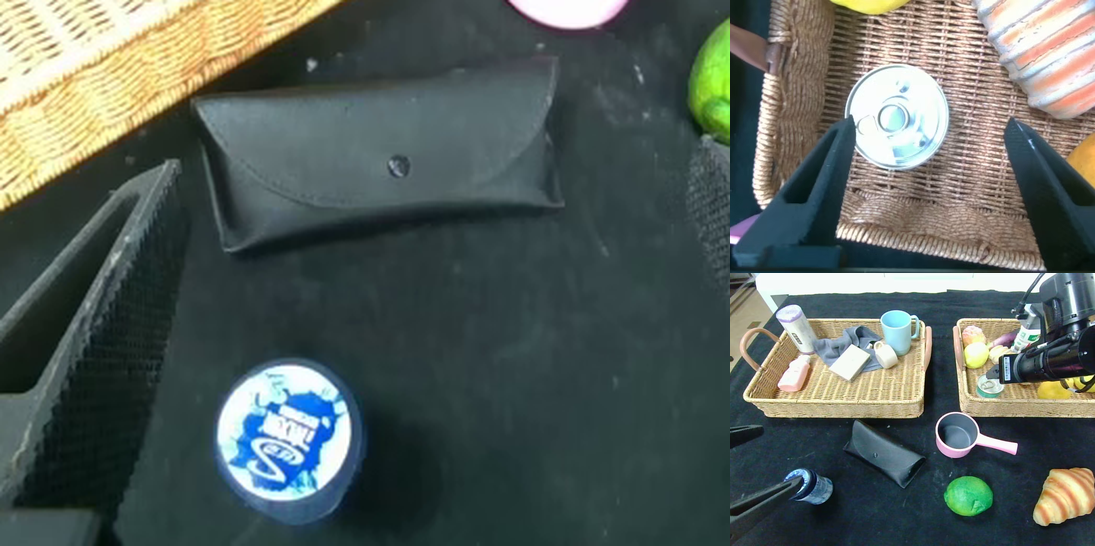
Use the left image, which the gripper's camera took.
Prompt: Does a 9 cm opening suffice to grasp the bottle located at 287,436 across its width? Answer yes or no.
Response: yes

Prompt: Compute the depth of the bottle located at 287,436 in camera coordinates.
Response: 20.9 cm

